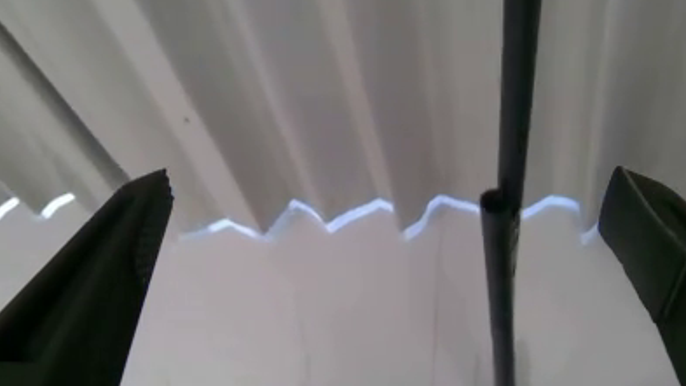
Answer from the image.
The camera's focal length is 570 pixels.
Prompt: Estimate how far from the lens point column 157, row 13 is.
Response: 0.97m

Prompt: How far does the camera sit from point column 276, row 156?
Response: 1.28m

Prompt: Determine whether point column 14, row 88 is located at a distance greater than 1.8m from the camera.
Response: no

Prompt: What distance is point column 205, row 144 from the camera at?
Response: 1.21m

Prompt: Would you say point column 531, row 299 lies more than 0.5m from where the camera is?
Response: yes

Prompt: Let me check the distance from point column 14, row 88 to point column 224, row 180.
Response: 0.48m

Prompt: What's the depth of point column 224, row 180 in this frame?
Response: 1.29m

